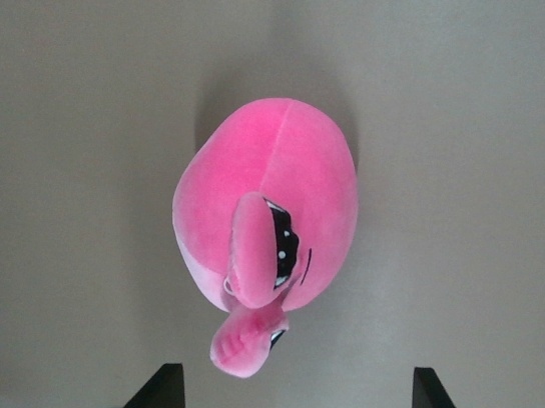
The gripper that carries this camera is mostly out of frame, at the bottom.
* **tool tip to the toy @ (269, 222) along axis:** 4.6 cm
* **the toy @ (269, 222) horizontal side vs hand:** left
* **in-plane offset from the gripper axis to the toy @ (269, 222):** left by 1.8 cm / up by 7.0 cm
